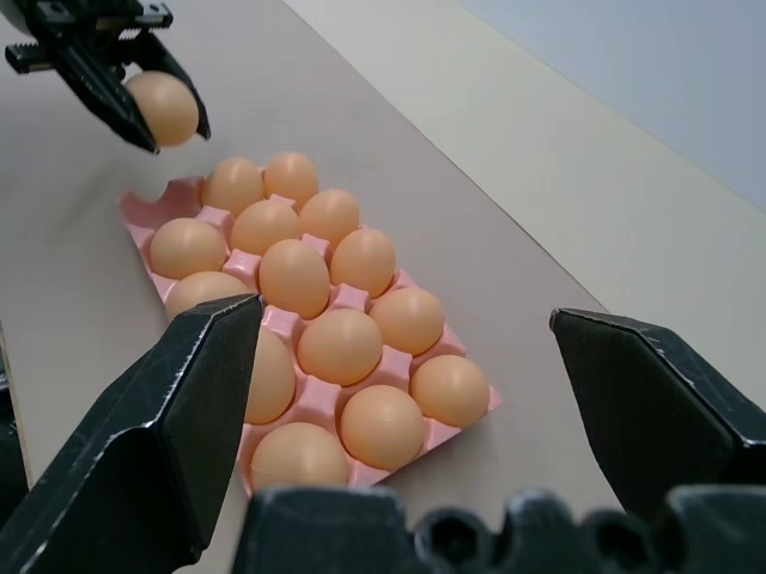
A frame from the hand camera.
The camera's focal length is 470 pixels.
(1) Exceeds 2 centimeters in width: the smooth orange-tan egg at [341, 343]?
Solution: Yep.
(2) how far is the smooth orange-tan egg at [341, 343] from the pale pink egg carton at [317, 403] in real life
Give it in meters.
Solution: 0.032
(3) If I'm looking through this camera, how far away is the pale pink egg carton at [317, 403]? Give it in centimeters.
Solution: 22.2
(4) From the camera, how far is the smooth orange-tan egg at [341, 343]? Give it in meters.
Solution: 0.236
